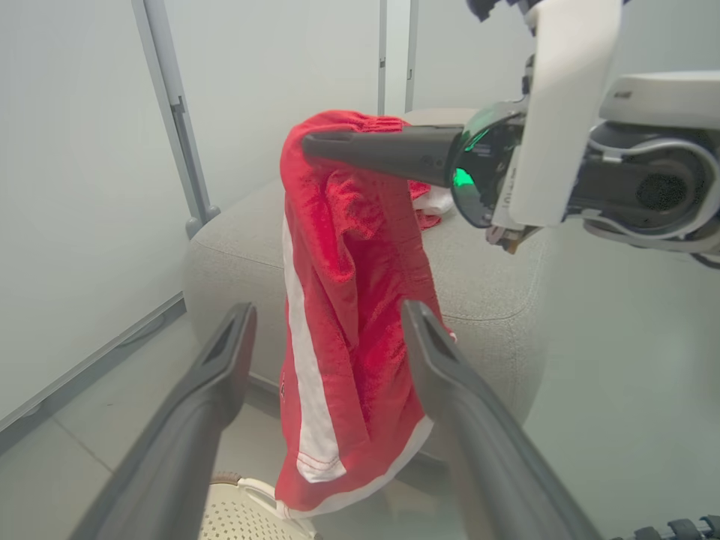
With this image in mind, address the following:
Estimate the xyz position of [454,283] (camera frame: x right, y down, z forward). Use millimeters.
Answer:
(112, 16, 442)

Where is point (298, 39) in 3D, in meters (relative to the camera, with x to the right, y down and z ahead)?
(-0.178, -0.668, 1.064)

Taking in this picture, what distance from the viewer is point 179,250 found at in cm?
87.8

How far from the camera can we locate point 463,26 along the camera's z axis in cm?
130.6

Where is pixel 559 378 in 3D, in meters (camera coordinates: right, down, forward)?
(0.418, 0.227, 0.776)

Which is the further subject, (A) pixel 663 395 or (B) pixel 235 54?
(B) pixel 235 54

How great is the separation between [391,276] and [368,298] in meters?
0.020

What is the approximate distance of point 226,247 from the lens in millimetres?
554

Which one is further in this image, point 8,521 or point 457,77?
point 457,77

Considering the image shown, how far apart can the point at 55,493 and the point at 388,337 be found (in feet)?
2.312

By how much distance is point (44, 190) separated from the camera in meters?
0.582

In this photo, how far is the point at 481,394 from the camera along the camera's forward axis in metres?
0.073

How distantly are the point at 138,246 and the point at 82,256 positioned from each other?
0.120 meters

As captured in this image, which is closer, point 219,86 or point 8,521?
point 8,521

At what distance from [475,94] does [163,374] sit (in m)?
1.370

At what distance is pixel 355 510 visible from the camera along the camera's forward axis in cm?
54.0

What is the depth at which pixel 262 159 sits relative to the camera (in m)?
1.072

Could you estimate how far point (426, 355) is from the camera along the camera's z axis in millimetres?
86

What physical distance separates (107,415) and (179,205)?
0.485m

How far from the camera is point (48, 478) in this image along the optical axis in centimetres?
56.9

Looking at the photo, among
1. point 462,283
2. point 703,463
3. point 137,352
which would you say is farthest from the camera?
point 137,352

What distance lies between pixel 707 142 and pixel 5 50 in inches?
31.28

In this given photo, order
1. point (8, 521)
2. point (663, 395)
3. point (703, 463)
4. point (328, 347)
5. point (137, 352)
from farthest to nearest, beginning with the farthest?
point (137, 352) → point (663, 395) → point (703, 463) → point (8, 521) → point (328, 347)
